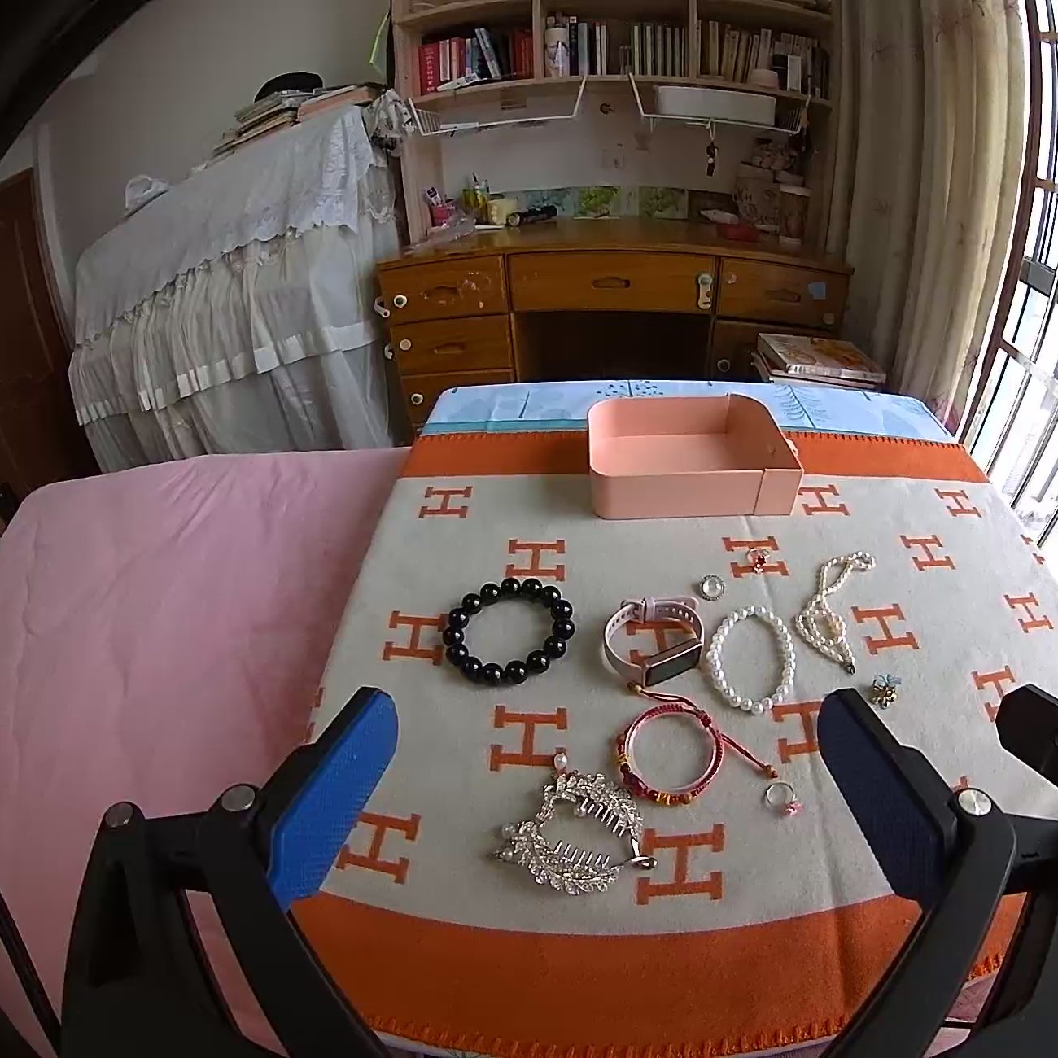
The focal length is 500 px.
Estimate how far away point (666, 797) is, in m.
0.25
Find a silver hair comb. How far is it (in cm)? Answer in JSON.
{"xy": [577, 831], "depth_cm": 24.6}
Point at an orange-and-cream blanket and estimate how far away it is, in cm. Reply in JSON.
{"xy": [931, 619], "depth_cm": 33.4}
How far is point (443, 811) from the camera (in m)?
0.25
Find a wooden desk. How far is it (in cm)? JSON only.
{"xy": [614, 286], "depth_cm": 106.7}
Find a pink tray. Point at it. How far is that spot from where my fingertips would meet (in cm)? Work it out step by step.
Where the fingertips would meet: at (600, 681), depth ≈ 13.1 cm
Pink tray: at (691, 485), depth ≈ 39.7 cm
Ahead = object depth − fingertip depth = 39.7 − 13.1 = 26.6 cm
Right of the fingertips ≈ 7.2 cm
Down from the fingertips ≈ -8.7 cm
Total distance = √(ahead² + right² + down²) = √(26.6² + 7.2² + (-8.7)²) = 28.9 cm
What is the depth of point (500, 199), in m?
1.28
